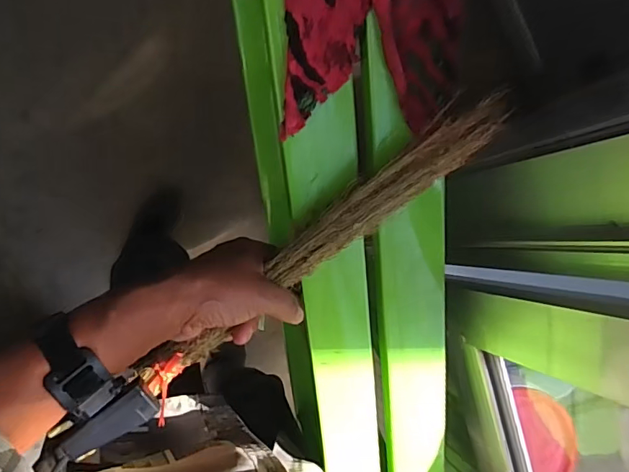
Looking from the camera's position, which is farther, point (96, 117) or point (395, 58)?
point (96, 117)

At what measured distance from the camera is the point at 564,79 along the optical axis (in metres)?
1.413

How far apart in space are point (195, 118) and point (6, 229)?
0.597 metres

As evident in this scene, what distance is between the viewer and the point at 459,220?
502mm

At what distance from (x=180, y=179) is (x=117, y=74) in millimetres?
321

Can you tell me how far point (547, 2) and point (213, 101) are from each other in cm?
93.6

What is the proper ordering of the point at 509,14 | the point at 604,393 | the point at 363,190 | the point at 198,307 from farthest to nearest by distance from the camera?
the point at 509,14
the point at 604,393
the point at 363,190
the point at 198,307

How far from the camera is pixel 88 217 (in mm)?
1310

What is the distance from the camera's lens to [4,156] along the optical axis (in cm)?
128.5

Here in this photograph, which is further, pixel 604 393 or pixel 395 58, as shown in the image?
pixel 604 393

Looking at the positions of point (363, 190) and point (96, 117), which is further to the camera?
point (96, 117)

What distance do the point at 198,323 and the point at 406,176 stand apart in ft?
0.642

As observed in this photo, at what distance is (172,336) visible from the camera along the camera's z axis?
0.376 metres

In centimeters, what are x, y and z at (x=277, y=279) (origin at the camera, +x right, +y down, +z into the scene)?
(-3.2, 3.7, 41.2)

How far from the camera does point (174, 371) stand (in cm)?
43.6

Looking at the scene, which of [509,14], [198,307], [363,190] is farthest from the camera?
[509,14]

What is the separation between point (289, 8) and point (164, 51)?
109.4cm

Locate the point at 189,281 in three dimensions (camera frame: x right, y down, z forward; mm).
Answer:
(-94, 34, 363)

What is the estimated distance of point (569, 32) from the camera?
138.1 cm

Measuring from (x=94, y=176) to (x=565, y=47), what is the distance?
1.298m

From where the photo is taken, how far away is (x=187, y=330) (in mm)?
377

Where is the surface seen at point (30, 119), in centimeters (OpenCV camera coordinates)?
(-75.6, -30.8, 128.2)

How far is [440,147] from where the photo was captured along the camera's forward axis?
1.285 feet
